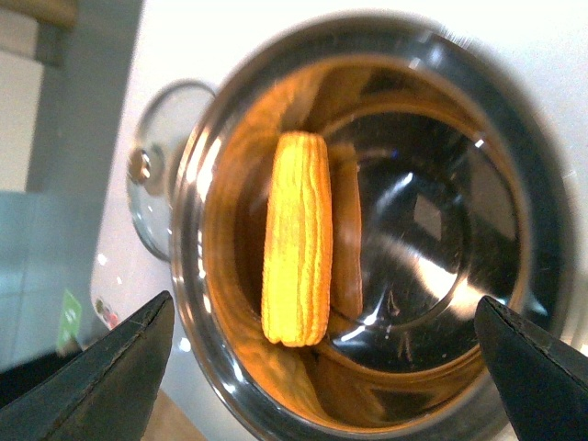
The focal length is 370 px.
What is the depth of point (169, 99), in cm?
50.4
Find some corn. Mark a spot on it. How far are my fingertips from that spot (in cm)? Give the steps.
Where the fingertips would meet: pixel (322, 307), depth ≈ 10.0 cm
Corn: pixel (299, 229), depth ≈ 24.1 cm
Ahead = object depth − fingertip depth = 24.1 − 10.0 = 14.1 cm
Right of the fingertips ≈ -0.5 cm
Down from the fingertips ≈ -2.0 cm
Total distance = √(ahead² + right² + down²) = √(14.1² + (-0.5)² + (-2.0)²) = 14.2 cm
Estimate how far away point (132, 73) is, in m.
0.565
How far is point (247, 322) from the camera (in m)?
0.277
